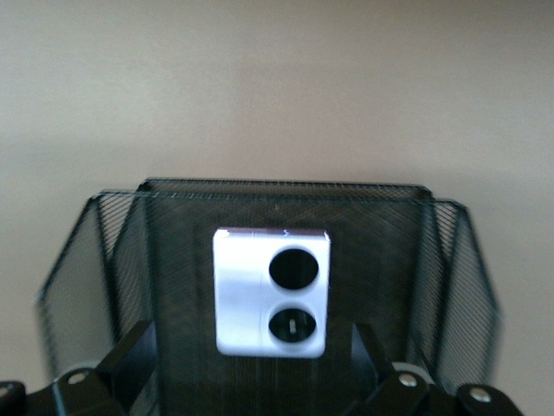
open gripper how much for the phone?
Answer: 7.5 cm.
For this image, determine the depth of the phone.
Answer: 21.9 cm.
